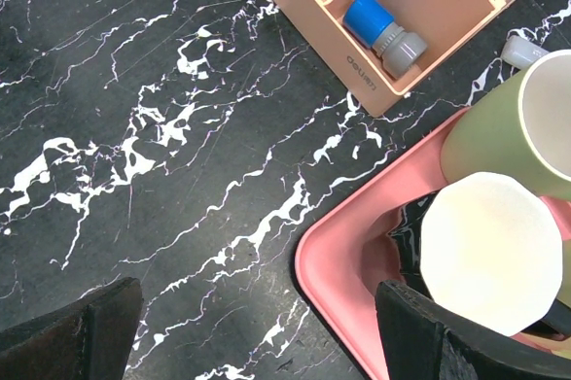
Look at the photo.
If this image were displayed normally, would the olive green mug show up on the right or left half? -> right
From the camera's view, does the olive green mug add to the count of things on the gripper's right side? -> yes
